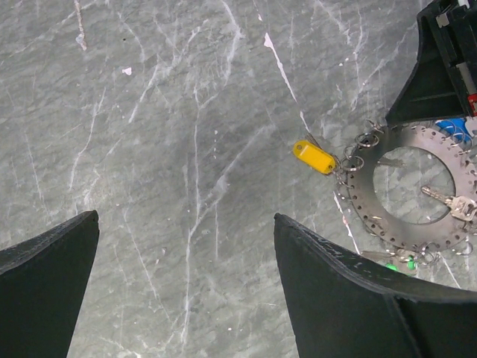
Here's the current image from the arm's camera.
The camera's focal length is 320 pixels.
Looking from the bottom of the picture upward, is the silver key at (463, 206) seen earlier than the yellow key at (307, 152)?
yes

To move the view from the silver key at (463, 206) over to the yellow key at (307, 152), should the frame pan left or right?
left

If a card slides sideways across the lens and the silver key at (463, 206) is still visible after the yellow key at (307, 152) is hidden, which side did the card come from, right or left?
left

